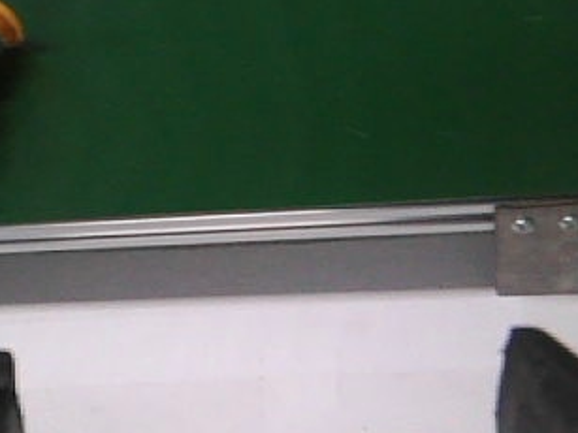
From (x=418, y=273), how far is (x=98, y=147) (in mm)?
140

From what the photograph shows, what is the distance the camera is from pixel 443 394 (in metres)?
0.361

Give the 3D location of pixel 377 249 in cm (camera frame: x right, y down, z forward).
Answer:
(3.7, 1.4, 39.5)

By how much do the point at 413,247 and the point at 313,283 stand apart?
4.4 centimetres

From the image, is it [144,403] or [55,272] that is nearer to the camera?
[144,403]

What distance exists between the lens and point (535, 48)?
1.134 ft

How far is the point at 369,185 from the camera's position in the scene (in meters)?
0.329

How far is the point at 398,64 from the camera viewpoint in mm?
352

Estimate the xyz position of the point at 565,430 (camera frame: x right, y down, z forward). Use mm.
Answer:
(28, 22, 98)

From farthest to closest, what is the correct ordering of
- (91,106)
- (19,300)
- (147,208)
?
(19,300) > (91,106) > (147,208)

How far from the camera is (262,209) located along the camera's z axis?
0.332 meters

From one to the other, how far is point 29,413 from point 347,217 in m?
0.159

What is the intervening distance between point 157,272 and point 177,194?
0.074 metres

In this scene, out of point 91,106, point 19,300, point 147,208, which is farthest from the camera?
point 19,300

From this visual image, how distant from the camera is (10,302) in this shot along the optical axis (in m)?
0.409

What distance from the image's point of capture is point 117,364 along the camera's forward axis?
386mm

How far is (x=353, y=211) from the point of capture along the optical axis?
327 mm

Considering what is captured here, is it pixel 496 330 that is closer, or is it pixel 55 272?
pixel 496 330

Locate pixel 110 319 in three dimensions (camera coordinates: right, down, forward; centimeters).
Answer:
(-7.6, 4.4, 39.7)

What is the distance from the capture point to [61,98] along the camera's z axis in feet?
1.217

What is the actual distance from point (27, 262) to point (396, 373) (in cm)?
17.2

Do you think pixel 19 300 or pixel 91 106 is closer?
pixel 91 106

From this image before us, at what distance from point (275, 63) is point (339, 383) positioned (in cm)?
12.8
